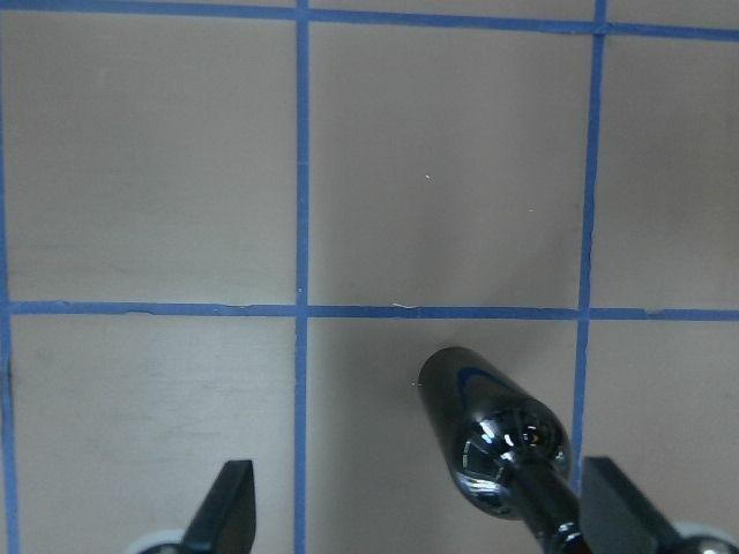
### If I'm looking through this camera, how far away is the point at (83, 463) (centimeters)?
44.6 cm from the camera.

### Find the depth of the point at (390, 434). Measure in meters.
0.460 m, roughly.

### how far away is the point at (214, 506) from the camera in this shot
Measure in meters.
The camera is 0.121 m from the point at (214, 506).

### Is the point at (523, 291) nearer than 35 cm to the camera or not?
No.

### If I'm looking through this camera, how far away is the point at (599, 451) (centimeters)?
The point at (599, 451) sits about 47.3 cm away.

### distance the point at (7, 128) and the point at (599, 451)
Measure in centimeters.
My estimate is 56.5 cm.

